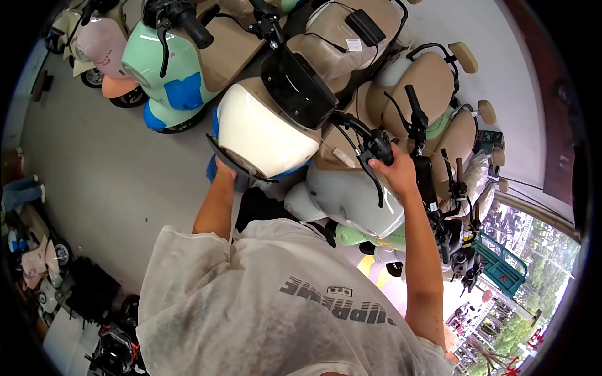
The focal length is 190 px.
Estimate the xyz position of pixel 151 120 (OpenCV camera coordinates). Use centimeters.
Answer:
(-76.3, -37.8, 78.7)

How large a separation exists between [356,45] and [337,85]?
0.969 ft

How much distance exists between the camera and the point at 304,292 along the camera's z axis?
0.804 ft

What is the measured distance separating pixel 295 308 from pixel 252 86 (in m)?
0.49

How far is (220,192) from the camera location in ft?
1.62

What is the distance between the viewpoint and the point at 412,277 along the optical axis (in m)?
0.33

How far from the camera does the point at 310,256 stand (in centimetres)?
37.0

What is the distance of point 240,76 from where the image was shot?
39.91 inches

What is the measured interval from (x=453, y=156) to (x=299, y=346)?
1.20 meters

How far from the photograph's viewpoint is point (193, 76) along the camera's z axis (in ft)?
1.71

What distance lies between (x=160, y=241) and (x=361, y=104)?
118.6cm

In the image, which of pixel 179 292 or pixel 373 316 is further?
pixel 373 316

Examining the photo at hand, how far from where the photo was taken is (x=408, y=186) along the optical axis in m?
0.39

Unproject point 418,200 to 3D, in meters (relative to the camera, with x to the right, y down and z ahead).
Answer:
(0.286, 0.023, 0.372)

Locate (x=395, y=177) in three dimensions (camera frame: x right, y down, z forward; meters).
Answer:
(0.238, -0.029, 0.405)

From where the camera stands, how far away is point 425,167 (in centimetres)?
53.3

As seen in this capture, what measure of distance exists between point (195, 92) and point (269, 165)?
432 mm

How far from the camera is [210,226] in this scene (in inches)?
15.30

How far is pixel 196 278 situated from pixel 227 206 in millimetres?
263
